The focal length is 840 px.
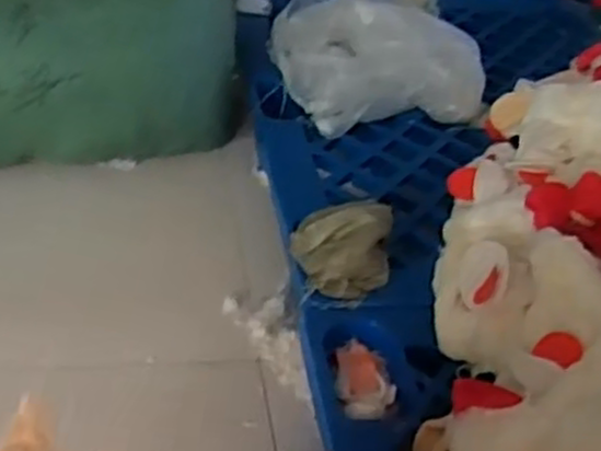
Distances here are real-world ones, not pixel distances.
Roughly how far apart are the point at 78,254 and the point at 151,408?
1.137 ft

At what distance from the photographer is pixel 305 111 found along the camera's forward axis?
1.615 meters

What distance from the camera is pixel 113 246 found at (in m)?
1.477

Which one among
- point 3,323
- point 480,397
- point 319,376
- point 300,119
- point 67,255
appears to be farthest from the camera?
point 300,119

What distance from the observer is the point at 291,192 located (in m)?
1.564

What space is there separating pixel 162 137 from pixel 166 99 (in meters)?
0.075

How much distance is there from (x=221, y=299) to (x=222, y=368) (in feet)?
0.478

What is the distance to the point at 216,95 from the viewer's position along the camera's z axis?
1680mm

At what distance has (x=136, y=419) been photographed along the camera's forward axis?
1206 mm

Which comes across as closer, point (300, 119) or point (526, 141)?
point (526, 141)

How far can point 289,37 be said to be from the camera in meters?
1.729

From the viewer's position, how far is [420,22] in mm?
1650

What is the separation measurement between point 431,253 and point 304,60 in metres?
0.541

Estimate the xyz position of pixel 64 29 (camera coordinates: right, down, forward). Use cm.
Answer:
(-39.2, -32.6, 143.6)

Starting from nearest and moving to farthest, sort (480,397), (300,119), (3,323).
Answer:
(480,397), (3,323), (300,119)

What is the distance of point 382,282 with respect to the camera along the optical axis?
1.280m

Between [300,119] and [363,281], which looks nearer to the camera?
[363,281]

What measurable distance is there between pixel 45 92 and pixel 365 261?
629 millimetres

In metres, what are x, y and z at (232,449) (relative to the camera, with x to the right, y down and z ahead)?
(-0.096, 0.317, 1.193)

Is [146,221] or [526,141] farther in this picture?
[146,221]

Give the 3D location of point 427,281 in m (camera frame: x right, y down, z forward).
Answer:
(0.196, 0.087, 1.295)

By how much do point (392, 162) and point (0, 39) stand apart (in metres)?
0.716

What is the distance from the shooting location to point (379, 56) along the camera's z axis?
1.646 m
